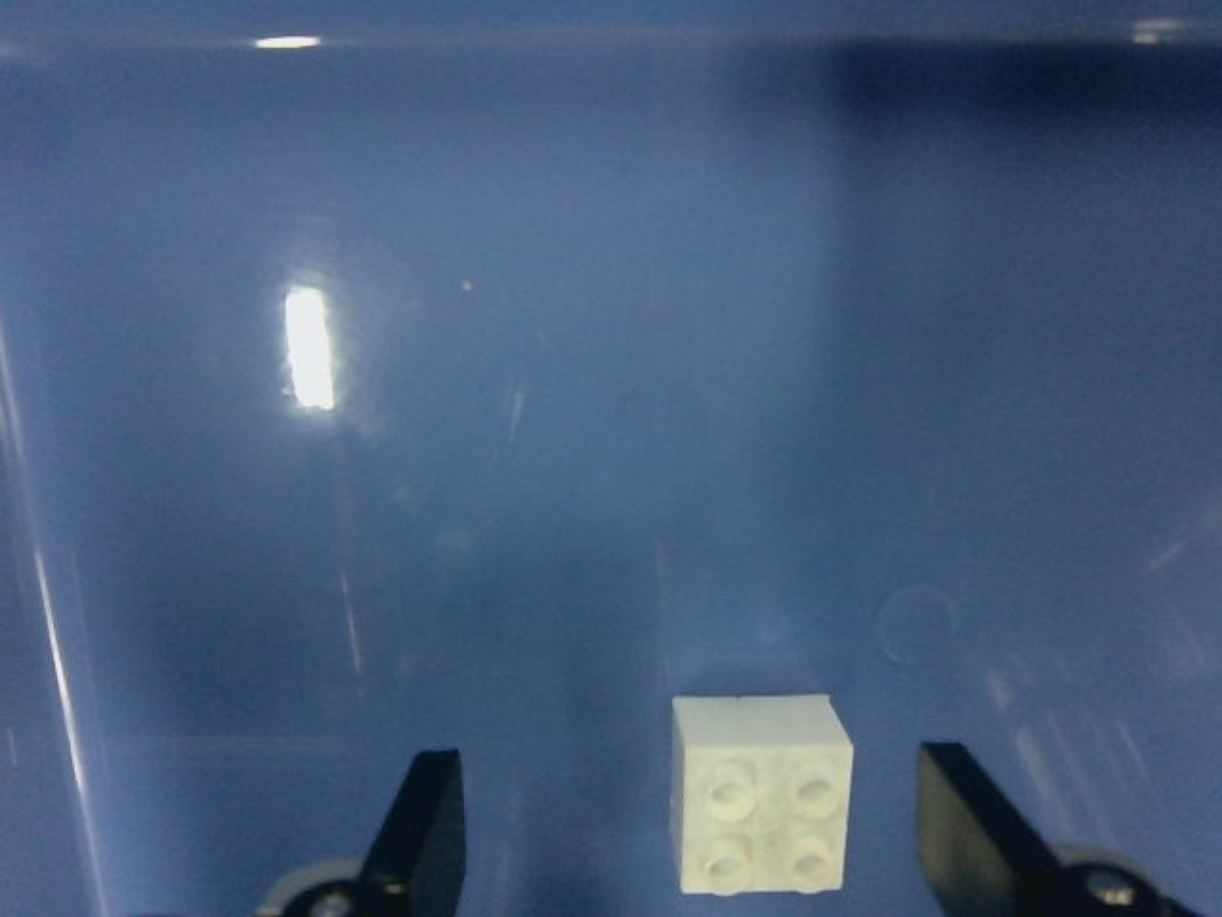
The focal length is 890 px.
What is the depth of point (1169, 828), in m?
0.196
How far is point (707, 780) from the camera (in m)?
0.165
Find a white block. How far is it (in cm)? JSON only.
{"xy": [760, 763], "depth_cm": 16.4}
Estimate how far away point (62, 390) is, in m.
0.163
